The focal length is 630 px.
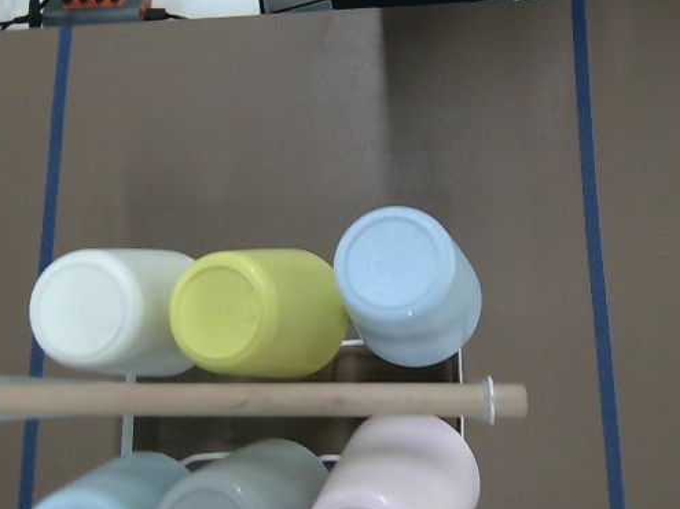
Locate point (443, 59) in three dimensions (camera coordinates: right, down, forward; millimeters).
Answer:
(79, -148, 488)

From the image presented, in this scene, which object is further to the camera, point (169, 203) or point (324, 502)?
point (169, 203)

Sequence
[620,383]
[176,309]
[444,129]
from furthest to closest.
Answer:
1. [444,129]
2. [620,383]
3. [176,309]

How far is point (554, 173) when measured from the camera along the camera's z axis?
459mm

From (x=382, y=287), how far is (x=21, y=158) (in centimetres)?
34.9

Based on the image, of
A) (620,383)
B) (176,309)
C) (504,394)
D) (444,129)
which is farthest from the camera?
(444,129)

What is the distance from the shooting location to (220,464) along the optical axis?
294 mm

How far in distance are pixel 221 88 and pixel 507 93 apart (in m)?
0.217

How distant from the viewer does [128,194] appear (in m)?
0.485

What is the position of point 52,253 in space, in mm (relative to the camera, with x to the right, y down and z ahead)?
(-213, -1, 479)

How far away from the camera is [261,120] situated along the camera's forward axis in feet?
1.604

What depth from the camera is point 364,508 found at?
264 millimetres

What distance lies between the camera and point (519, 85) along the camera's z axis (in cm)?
47.7

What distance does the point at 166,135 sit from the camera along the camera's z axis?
0.493 m

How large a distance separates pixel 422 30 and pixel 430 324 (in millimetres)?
287

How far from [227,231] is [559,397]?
0.263 meters

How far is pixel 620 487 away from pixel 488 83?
301 millimetres

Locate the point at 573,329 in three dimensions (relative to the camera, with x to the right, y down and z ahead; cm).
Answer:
(16.1, 5.2, 43.2)

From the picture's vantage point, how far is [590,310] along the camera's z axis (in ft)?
1.423

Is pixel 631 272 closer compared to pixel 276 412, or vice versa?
pixel 276 412

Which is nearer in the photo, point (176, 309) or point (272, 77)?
point (176, 309)

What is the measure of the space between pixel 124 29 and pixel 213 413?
0.367 metres

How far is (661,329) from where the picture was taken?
1.398 ft
